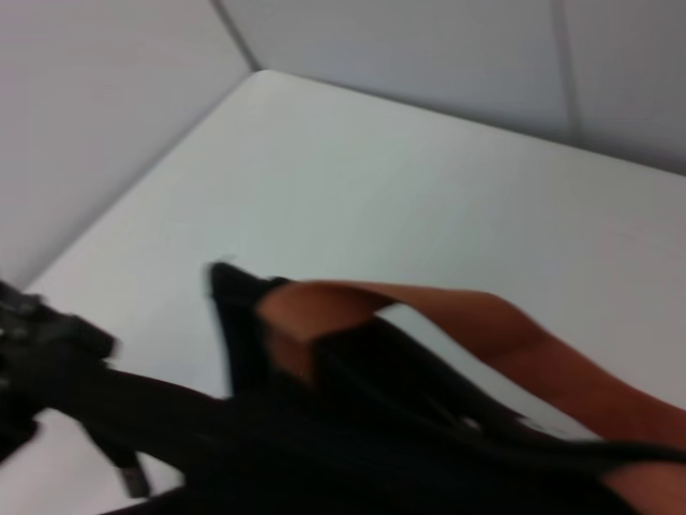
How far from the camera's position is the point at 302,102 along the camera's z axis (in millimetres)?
699

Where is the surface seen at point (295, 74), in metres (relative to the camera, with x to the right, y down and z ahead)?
(-0.064, -0.214, 0.754)

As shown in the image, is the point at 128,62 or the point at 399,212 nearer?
the point at 399,212

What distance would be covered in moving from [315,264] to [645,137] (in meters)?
0.271

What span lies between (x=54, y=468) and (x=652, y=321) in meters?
0.454

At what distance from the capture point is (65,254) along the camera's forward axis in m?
0.708

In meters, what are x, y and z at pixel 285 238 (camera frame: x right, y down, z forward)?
(-0.058, -0.018, 0.576)

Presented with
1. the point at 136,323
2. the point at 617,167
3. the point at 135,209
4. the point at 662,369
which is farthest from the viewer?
the point at 135,209

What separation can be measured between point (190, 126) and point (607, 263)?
0.529m

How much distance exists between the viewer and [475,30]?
0.506m

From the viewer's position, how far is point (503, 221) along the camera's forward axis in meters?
0.493

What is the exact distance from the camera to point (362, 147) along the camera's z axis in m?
0.615

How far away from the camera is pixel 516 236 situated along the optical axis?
1.575 feet

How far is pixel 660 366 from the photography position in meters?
0.387

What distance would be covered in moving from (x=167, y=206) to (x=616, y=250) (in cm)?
44.1

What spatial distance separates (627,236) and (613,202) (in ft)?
0.107

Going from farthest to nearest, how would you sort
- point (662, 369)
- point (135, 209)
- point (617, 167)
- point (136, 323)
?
1. point (135, 209)
2. point (136, 323)
3. point (617, 167)
4. point (662, 369)

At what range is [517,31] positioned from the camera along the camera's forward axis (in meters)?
0.480

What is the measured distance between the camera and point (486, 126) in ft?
1.867

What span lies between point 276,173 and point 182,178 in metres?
0.123

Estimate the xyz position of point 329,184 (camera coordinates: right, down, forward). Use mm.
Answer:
(-19, -69, 598)

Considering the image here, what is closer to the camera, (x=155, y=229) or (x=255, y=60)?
(x=155, y=229)

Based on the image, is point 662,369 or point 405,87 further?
point 405,87
